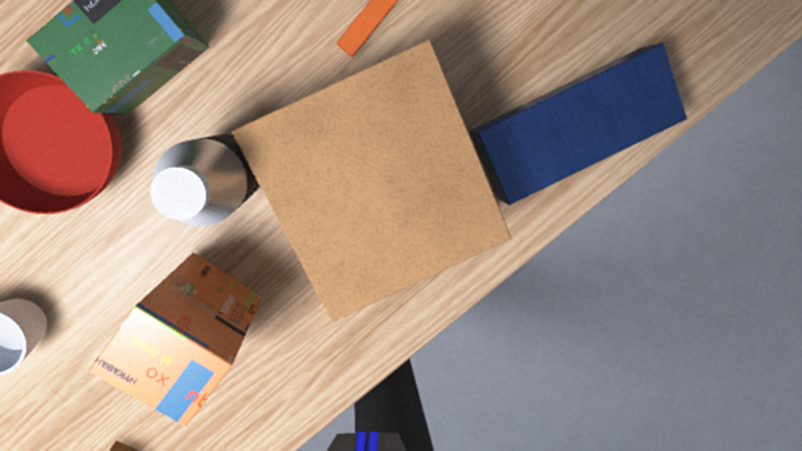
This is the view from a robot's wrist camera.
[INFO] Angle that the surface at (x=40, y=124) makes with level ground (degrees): 0
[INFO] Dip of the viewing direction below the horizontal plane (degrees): 76
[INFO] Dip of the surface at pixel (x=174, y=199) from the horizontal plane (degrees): 0
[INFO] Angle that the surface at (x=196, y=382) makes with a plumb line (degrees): 90
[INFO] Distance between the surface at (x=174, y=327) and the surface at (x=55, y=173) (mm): 190
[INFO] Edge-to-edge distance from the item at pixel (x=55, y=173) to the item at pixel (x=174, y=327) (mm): 79
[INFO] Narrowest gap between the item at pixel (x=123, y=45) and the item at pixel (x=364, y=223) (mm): 67
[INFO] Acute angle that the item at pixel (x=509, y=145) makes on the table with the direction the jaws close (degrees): 24
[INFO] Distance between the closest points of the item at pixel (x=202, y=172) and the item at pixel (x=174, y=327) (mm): 51
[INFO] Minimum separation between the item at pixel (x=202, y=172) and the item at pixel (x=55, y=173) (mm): 49
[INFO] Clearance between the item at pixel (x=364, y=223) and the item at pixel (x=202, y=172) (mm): 5
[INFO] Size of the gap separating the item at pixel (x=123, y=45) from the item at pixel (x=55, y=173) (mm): 4
